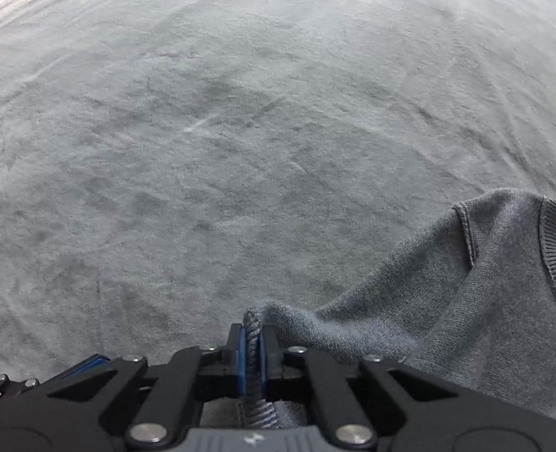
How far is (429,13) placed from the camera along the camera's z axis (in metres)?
0.357

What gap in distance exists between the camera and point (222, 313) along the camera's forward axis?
184 mm

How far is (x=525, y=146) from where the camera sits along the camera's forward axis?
0.257 metres

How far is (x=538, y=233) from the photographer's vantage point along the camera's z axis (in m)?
0.210

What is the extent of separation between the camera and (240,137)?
9.55 inches

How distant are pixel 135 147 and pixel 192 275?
0.372ft

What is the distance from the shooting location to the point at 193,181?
22.3cm

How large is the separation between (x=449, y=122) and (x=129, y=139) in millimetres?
259

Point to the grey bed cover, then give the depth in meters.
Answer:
[201,122], 0.250 meters

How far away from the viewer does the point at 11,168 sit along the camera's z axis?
228mm

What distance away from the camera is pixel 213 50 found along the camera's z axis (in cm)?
29.2

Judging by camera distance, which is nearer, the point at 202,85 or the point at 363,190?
the point at 363,190

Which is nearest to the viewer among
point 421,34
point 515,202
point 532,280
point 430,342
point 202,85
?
point 430,342

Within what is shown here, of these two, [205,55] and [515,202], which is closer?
[515,202]

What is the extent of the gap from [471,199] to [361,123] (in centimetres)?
9.8

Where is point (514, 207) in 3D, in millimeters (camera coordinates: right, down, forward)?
(176, -16, 217)

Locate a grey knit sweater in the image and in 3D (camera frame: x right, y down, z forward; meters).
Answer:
[507,311], at (0.148, 0.052, 0.184)

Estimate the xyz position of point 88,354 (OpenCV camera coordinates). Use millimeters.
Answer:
(-107, 73, 169)

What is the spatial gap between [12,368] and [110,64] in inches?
10.96
